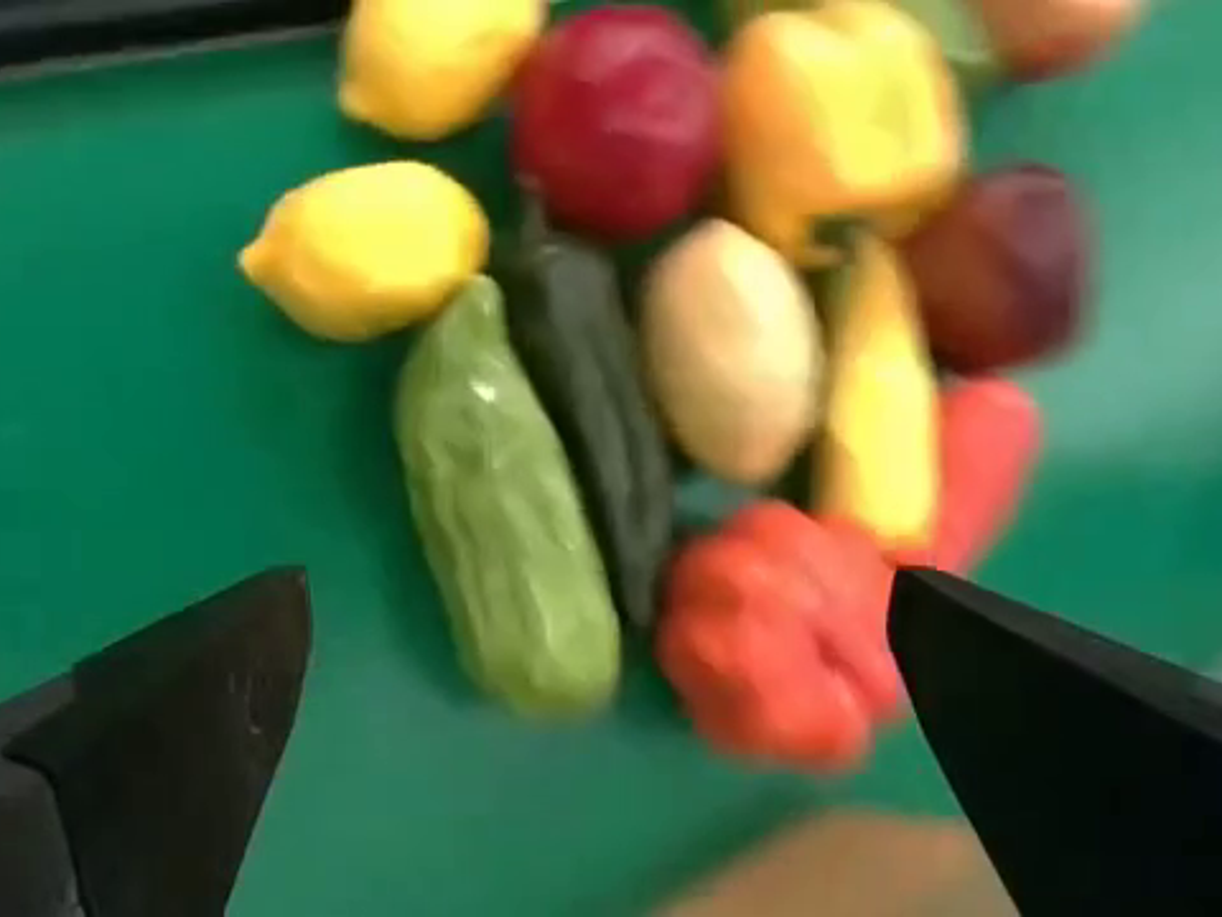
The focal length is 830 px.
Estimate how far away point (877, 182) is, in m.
0.254
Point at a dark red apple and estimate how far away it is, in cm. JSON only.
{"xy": [612, 115], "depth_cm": 24.0}
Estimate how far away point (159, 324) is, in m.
0.248
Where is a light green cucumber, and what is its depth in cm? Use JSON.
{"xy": [497, 497], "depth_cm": 22.6}
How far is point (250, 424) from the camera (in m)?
0.253
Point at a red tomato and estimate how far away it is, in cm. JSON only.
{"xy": [780, 632], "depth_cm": 23.8}
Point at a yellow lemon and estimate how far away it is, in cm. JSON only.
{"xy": [362, 248], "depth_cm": 22.5}
